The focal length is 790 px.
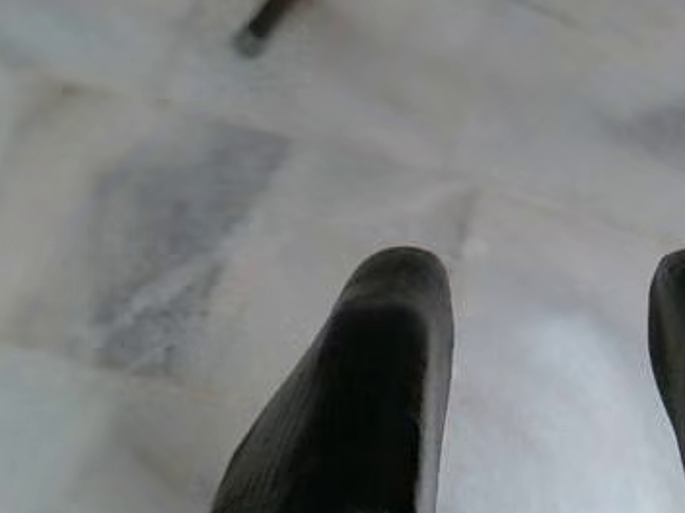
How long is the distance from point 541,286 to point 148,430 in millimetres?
373

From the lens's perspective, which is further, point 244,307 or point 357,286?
point 244,307

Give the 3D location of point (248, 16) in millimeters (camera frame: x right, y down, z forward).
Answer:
(-98, -256, 867)

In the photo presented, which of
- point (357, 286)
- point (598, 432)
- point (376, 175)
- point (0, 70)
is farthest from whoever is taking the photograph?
point (0, 70)

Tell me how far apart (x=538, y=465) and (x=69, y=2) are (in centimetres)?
70.6

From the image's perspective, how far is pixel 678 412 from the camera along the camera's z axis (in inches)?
3.41

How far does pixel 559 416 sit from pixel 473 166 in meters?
0.251

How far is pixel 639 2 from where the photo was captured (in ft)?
2.687

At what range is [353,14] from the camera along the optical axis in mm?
841

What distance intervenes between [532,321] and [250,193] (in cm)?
29.4

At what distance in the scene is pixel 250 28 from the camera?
0.813m

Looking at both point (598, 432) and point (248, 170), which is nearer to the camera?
point (598, 432)

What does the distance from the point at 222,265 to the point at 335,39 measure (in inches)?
10.64

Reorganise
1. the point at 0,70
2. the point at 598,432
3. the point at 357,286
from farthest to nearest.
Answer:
1. the point at 0,70
2. the point at 598,432
3. the point at 357,286

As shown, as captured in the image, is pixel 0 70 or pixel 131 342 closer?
pixel 131 342

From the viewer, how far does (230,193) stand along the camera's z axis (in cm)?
77.0

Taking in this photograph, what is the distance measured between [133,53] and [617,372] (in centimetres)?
60.1

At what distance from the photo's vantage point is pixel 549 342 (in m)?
0.675

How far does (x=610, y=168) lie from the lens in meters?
0.730

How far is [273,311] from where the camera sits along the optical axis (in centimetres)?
72.0

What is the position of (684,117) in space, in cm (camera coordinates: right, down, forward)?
(33.9, -13.9, 75.0)

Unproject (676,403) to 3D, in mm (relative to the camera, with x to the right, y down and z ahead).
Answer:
(39, 17, 87)

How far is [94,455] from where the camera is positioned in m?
0.704
